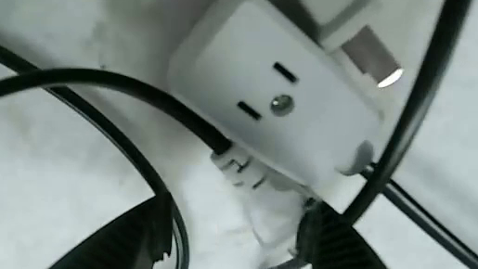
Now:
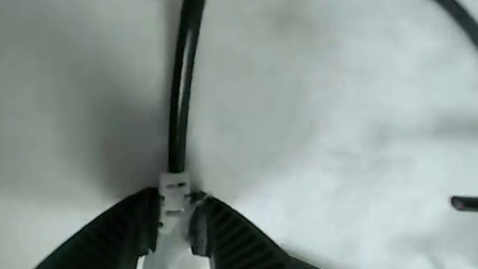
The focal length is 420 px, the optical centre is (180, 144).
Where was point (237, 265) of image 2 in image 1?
on the gripper
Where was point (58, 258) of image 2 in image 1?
on the gripper
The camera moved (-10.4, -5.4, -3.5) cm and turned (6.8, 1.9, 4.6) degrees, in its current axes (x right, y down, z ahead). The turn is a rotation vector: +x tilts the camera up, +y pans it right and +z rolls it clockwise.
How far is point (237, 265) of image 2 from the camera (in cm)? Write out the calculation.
In image 1: it moves with the camera, so can't triangulate
Depth ≈ 10.1 cm
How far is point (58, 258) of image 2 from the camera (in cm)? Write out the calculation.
In image 1: it moves with the camera, so can't triangulate
Depth ≈ 10.0 cm
